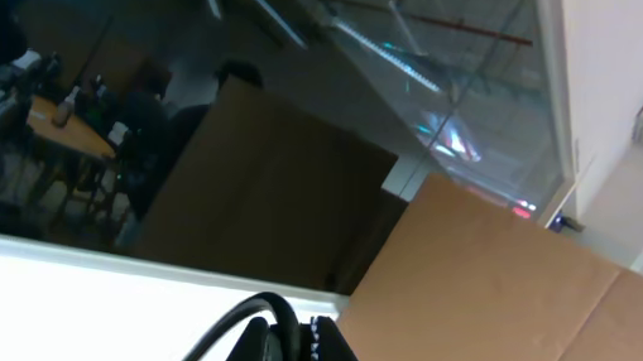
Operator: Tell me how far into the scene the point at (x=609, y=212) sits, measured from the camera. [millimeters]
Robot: About 1580 millimeters
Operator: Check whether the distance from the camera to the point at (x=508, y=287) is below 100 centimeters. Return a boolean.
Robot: True
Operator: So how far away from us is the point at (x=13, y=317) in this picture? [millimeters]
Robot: About 426 millimeters
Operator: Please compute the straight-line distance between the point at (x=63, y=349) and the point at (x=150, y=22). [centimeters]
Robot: About 42 centimeters
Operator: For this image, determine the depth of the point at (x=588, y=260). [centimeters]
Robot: About 74 centimeters
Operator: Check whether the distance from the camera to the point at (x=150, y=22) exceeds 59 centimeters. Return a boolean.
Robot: False
